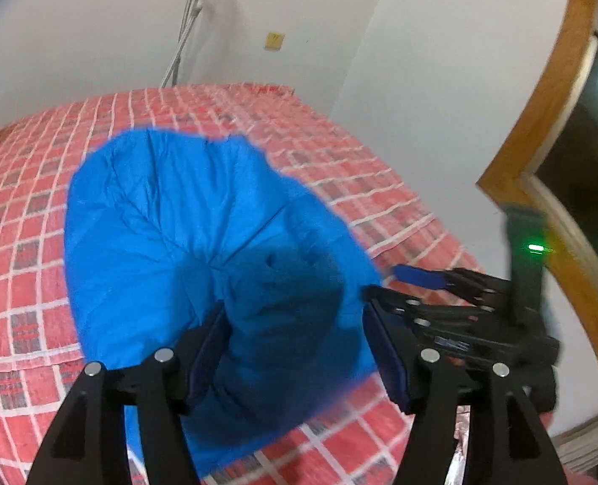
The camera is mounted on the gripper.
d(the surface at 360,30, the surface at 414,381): 1.697 meters.
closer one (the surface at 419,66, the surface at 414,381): The surface at 414,381.
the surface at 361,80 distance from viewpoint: 1.281 meters.
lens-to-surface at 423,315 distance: 0.165 meters.
